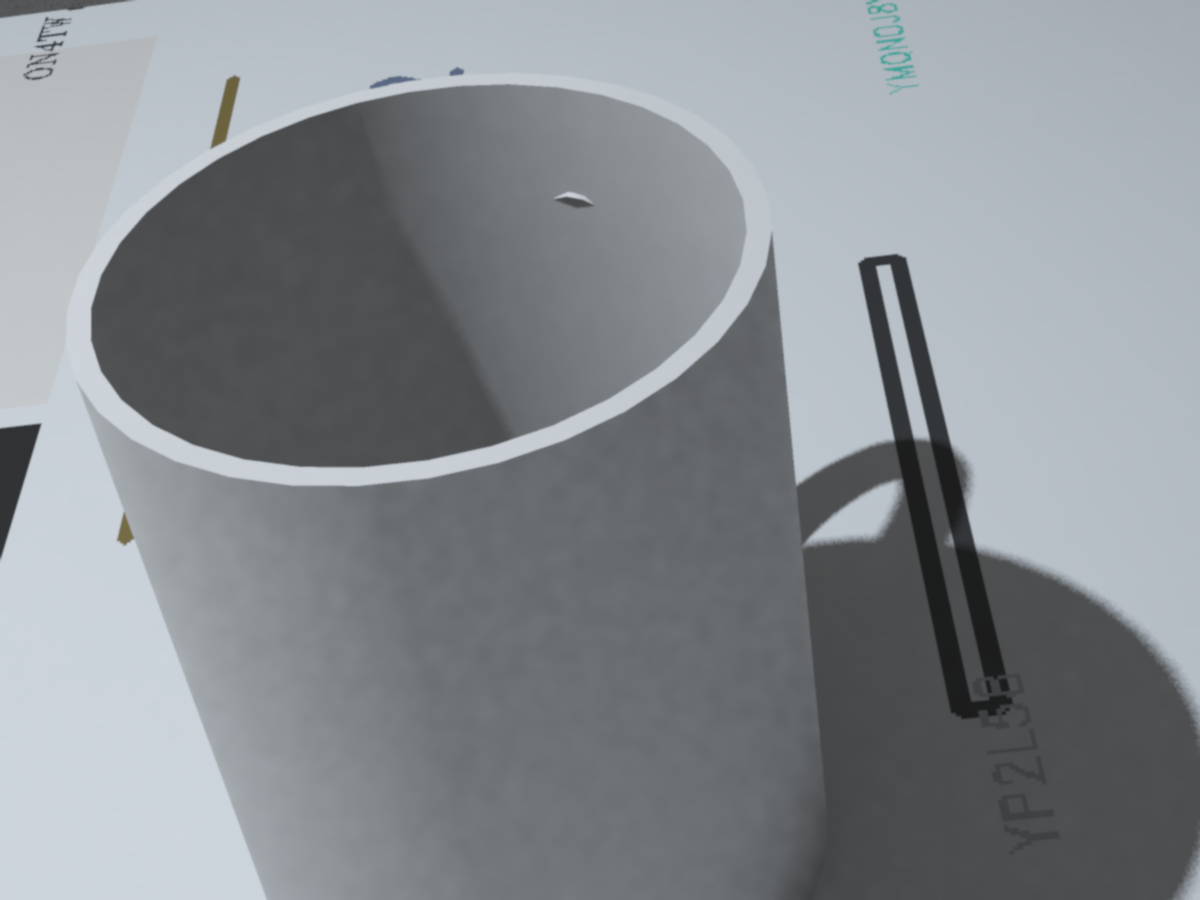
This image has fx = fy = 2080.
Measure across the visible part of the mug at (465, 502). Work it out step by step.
Physical size: about 8.2 cm
Opposite edges: (133, 534), (794, 472)
Size in pixels = sqrt((794 - 133)^2 + (534 - 472)^2) = 664 px
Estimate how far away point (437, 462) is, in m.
0.222
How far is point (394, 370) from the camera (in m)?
0.312
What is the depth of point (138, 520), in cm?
24.7
